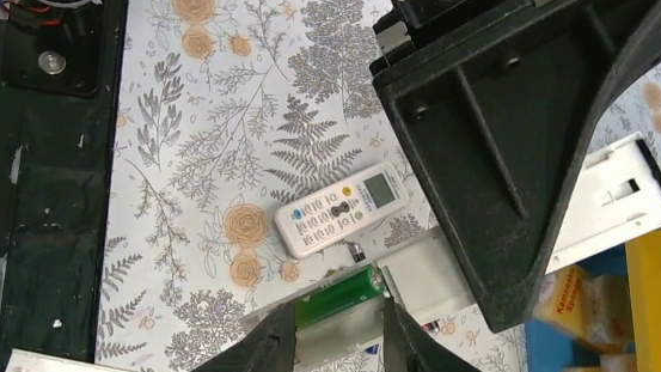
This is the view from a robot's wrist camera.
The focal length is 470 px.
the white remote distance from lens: 42.4 centimetres.
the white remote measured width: 4.8 centimetres.
